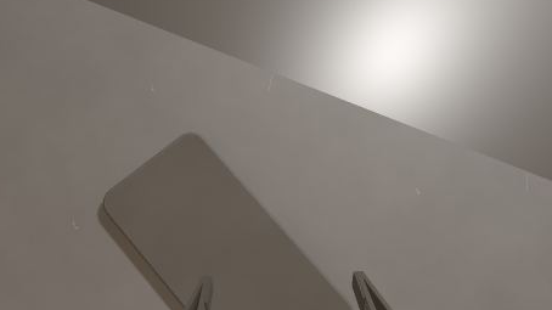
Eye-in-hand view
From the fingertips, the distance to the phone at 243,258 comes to 5 centimeters.
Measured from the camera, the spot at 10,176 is 22 centimeters away.
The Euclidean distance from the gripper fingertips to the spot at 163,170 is 11 centimeters.
